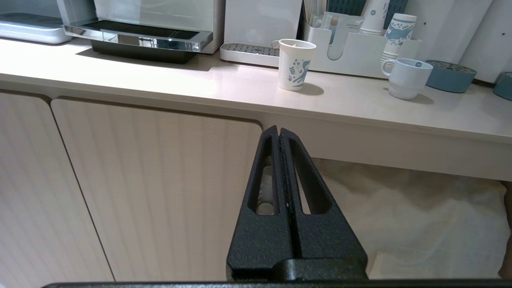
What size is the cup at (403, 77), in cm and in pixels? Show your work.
Real size ≈ 9.1 cm
Endpoints: (383, 72), (425, 83)
Size in the image = sqrt((425 - 383)^2 + (83 - 72)^2) = 43 px
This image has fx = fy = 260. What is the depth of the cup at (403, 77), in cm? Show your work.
Distance = focal length * real size / size in the image = 260 * 9.1 / 43 = 55.0 cm
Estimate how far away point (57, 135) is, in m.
0.525
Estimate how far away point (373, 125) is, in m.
0.483
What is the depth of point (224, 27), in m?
0.708
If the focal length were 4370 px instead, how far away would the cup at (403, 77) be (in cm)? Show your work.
Distance = focal length * real size / size in the image = 4370 * 9.1 / 43 = 924.8 cm
